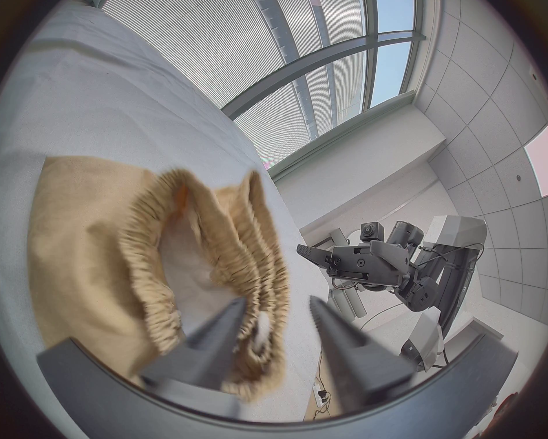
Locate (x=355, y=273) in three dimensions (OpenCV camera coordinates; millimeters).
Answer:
(113, 75, 186)

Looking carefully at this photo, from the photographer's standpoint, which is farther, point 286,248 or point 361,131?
point 361,131

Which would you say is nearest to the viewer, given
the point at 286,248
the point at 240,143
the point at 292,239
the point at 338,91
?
the point at 286,248

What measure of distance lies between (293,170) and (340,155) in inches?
25.47

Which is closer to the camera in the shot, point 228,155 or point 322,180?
point 228,155

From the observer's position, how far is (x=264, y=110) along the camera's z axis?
117.0cm

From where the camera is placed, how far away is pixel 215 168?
384mm

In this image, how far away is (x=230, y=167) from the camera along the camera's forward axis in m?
0.49

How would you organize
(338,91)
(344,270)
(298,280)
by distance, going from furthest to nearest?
(338,91)
(298,280)
(344,270)

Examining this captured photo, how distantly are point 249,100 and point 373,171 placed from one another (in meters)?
1.61

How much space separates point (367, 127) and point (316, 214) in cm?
142.1

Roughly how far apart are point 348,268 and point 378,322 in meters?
2.71

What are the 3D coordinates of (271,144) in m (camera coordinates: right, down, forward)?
(-0.029, -0.859, 1.623)

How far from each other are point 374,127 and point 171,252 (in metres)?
2.45

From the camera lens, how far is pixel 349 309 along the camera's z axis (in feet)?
6.22

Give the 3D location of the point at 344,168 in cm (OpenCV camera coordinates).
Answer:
(90.0, -65.5, 174.9)

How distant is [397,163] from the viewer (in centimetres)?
152.8

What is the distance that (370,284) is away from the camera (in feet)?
0.58

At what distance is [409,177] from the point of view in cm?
199.9

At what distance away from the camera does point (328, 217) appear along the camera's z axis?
6.909 ft

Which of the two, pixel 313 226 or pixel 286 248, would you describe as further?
pixel 313 226

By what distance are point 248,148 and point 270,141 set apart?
2.123 feet

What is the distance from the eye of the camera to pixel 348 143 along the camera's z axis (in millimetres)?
1730
